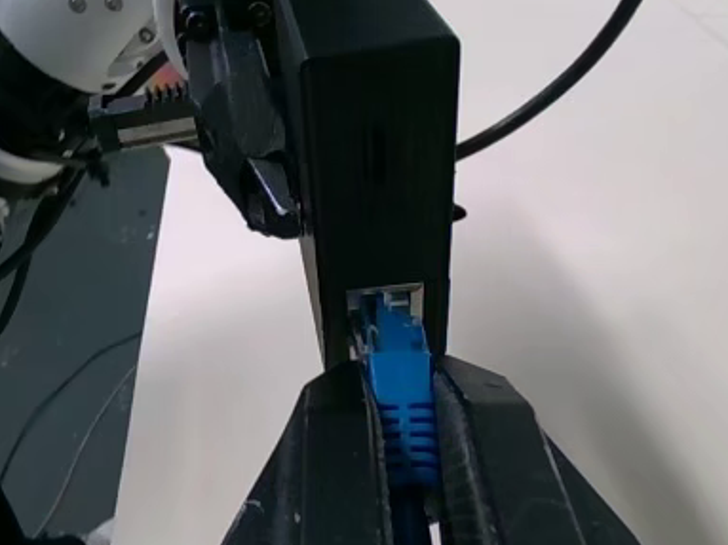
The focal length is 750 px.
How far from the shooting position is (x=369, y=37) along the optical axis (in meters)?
0.095

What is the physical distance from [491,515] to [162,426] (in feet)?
1.129

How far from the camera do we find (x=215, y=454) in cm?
35.5

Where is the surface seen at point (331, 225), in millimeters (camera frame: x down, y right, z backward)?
(-7, -5, -105)

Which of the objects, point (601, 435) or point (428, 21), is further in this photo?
point (601, 435)

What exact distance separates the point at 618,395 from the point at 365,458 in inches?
10.22

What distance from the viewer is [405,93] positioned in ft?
0.318

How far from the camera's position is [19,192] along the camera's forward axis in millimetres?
287

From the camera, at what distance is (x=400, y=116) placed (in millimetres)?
99

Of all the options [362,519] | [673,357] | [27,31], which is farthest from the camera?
[673,357]

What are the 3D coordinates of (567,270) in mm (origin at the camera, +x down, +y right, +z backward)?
(-1, 97, -367)

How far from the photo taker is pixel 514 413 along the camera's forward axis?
0.076 m

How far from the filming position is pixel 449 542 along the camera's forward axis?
0.233 feet

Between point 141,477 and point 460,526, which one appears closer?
point 460,526

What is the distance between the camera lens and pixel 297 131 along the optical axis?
10.5cm

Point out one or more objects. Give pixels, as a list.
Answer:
- thin blue Ethernet cable [400, 399]

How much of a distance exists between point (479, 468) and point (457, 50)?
0.054 meters
